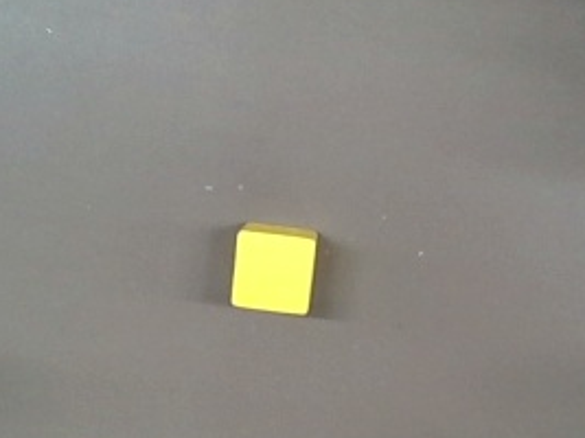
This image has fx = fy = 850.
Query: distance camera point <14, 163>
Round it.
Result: 23 inches
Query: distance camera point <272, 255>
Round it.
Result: 21 inches
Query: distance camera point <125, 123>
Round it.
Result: 23 inches
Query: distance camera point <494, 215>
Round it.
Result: 23 inches
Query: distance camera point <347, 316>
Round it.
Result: 23 inches
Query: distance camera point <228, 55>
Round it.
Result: 23 inches
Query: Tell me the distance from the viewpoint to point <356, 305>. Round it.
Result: 23 inches
